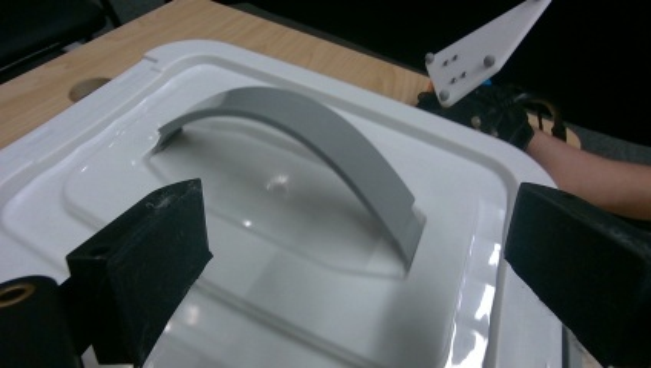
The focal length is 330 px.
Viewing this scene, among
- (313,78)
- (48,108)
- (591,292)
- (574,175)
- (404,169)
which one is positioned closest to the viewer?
(591,292)

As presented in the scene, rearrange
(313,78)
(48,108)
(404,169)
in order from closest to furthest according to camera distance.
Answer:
(404,169)
(313,78)
(48,108)

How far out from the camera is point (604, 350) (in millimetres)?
66

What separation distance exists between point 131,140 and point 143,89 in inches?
1.33

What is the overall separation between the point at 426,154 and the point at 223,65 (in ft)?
0.450

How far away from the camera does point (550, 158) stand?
0.857 ft

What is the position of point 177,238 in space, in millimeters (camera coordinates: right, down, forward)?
(-33, 12, 74)

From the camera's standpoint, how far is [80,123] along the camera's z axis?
0.164 metres

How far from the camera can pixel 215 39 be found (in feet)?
1.506

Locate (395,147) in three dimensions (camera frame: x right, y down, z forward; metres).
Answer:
(0.039, -0.021, 0.188)

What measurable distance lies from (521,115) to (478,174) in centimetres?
8.9

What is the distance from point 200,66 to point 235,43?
275 mm

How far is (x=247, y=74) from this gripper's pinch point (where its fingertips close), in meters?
0.137

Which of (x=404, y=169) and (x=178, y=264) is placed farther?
(x=404, y=169)

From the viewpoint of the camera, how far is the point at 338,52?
45.8cm

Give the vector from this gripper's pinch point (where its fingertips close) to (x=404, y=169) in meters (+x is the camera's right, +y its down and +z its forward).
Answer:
(0.033, -0.015, 0.066)

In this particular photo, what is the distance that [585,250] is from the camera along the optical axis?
68mm

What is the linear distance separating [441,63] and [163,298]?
0.230m

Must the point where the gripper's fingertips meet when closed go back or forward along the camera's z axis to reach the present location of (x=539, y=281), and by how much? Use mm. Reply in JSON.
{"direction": "back", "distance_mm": 34}

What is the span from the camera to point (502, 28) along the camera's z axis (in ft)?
0.696

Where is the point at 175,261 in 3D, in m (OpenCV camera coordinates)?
(-0.034, 0.017, 0.074)

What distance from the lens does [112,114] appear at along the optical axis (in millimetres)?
172

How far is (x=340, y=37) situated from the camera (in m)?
0.599

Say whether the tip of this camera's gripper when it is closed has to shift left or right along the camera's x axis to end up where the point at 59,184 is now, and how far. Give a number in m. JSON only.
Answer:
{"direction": "left", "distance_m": 0.131}

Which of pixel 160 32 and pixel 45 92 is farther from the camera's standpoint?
pixel 160 32
